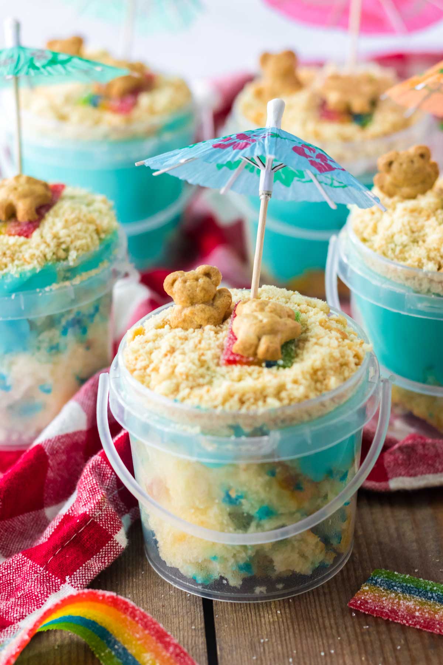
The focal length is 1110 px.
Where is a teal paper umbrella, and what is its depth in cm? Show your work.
Position in the image: (265, 171)
Edges: (136, 163), (379, 201)
Span in the image = √((379 − 136)² + (201 − 163)²) = 246 px
Actual span ≈ 8.7 cm
Distance = focal length × actual span ÷ span in the image = 1110 × 8.7 ÷ 246 = 39.3 cm
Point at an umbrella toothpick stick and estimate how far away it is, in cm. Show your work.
Position in the image: (265, 193)
Edges: (252, 297), (276, 99)
Span in the image = √((276 − 252)² + (297 − 99)²) = 199 px
Actual span ≈ 7.0 cm
Distance = focal length × actual span ÷ span in the image = 1110 × 7.0 ÷ 199 = 39.0 cm
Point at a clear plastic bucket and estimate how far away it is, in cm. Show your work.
Position in the image: (246, 483)
Edges: (121, 478), (358, 487)
Span in the image = √((358 − 121)² + (487 − 478)²) = 237 px
Actual span ≈ 8.1 cm
Distance = focal length × actual span ÷ span in the image = 1110 × 8.1 ÷ 237 = 37.9 cm
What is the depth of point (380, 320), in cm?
46.6
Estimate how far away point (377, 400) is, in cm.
38.9
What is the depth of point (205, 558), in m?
0.388
